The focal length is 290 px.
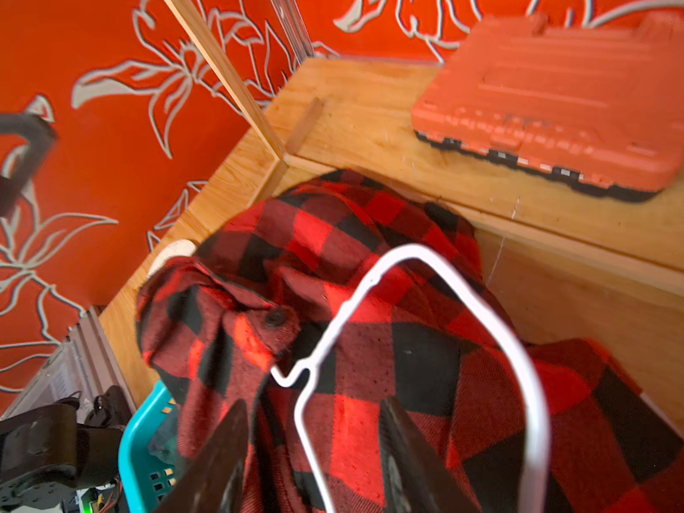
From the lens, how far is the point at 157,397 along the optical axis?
0.943 feet

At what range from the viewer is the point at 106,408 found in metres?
0.417

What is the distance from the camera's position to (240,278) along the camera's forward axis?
0.757 ft

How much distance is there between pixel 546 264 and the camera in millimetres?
322

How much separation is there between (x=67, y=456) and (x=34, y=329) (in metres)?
0.365

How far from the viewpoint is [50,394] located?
1.625ft

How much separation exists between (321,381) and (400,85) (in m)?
0.509

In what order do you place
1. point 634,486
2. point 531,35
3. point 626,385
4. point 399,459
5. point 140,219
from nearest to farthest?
point 399,459 < point 634,486 < point 626,385 < point 531,35 < point 140,219

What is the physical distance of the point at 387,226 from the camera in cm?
32.5

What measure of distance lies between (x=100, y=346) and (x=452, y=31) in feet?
2.658

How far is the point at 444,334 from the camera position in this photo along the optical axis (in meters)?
0.157

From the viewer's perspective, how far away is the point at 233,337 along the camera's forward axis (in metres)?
0.171

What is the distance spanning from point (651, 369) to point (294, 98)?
0.652 m

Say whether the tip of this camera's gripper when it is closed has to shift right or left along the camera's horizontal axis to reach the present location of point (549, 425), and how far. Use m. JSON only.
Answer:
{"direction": "right", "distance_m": 0.104}

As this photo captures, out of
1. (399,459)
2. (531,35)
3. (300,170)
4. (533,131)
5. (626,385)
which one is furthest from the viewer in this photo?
(300,170)

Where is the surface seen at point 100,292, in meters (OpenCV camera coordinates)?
(-0.515, 0.071, 0.568)

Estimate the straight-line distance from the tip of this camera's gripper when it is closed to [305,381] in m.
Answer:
0.090

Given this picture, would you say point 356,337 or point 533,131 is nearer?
point 356,337

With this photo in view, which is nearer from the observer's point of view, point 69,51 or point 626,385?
point 626,385

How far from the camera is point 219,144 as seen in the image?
63.9 centimetres

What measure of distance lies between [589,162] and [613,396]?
0.783ft

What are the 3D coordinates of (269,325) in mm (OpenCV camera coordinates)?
(-41, 36, 158)

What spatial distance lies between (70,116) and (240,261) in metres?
0.457

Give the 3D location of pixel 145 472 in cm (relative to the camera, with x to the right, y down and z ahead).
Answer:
(-18.9, 19.4, 26.4)

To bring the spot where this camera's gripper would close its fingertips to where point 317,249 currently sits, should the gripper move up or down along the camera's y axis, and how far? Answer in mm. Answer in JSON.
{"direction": "up", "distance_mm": 55}

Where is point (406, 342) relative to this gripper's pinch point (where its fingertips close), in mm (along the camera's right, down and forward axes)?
(41, -7, 59)

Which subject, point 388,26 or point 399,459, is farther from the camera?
point 388,26
